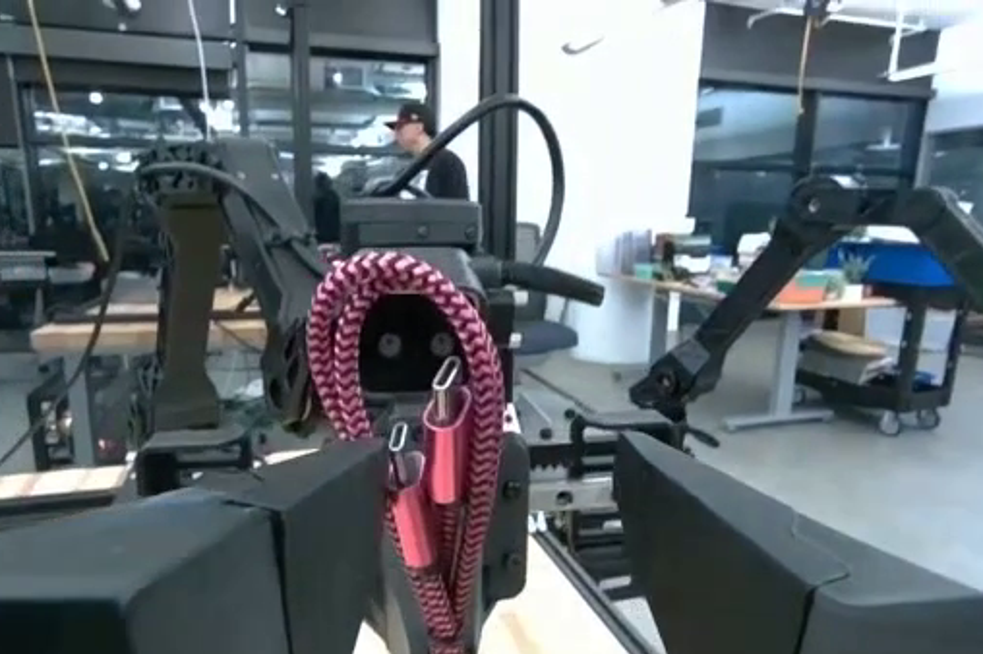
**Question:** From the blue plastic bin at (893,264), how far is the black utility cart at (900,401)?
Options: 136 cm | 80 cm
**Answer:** 80 cm

